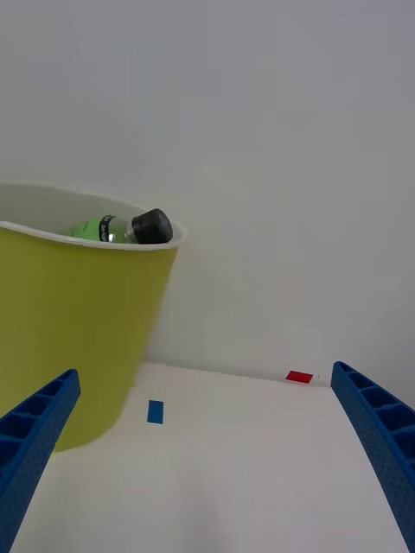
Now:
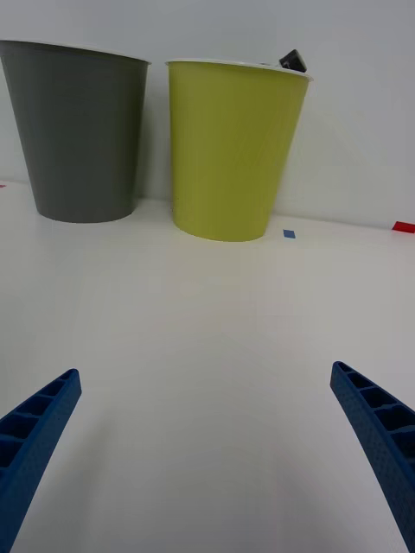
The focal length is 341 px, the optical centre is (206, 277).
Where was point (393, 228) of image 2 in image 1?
[287, 378]
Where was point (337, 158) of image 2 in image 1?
[225, 302]
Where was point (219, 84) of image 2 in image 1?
[22, 258]
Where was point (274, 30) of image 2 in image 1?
[147, 151]
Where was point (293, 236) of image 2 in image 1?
[161, 416]
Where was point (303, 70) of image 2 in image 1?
[168, 238]
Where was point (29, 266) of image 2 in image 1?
out of view
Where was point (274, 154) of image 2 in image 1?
[124, 341]
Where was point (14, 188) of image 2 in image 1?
out of view
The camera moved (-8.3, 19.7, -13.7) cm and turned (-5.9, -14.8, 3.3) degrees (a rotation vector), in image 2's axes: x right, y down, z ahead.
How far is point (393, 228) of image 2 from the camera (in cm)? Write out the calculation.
In image 1: (287, 378)
Lens distortion: small
Corrected for the turn = (287, 378) rotated by (5.9, 14.8, -3.3) degrees = (390, 341)
Disparity in y = 341 - 228 = 113 px
Pixels from centre = 341 - 277 = 64 px
Depth = (focal length × move down - pixels from centre × move ahead) / disparity = (341 × 19.7 - 64 × (-13.7)) / 113 = (6717.7 - (-876.8)) / 113 = 7594.5 / 113 = 67.2 cm
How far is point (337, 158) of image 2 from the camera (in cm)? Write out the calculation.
In image 1: (225, 302)
Lens distortion: small
Corrected for the turn = (225, 302) rotated by (5.9, 14.8, -3.3) degrees = (317, 263)
Disparity in y = 263 - 158 = 105 px
Pixels from centre = 263 - 277 = -14 px
Depth = (focal length × move down - pixels from centre × move ahead) / disparity = (341 × 19.7 - (-14) × (-13.7)) / 105 = (6717.7 - 191.8) / 105 = 6525.9 / 105 = 62.2 cm
